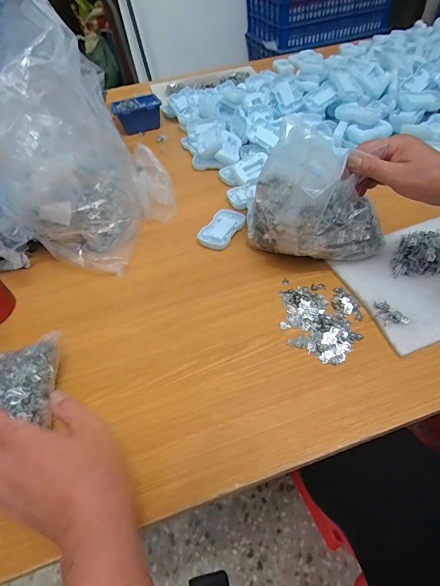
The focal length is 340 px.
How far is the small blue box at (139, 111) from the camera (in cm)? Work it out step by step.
Opposite edges: (111, 112), (160, 112)
Physical span ≈ 12.6 cm
Apparent span = 160 - 111 = 49 px
Distance = focal length * physical span / apparent span = 340 * 12.6 / 49 = 87.4 cm
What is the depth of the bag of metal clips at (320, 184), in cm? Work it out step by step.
Opposite edges: (298, 120), (298, 256)
Physical span ≈ 18.6 cm
Apparent span = 256 - 120 = 136 px
Distance = focal length * physical span / apparent span = 340 * 18.6 / 136 = 46.5 cm
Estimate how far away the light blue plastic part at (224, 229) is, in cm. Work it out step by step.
Opposite edges: (236, 211), (206, 248)
Physical span ≈ 8.2 cm
Apparent span = sqrt((236 - 206)^2 + (248 - 211)^2) = 48 px
Distance = focal length * physical span / apparent span = 340 * 8.2 / 48 = 58.1 cm
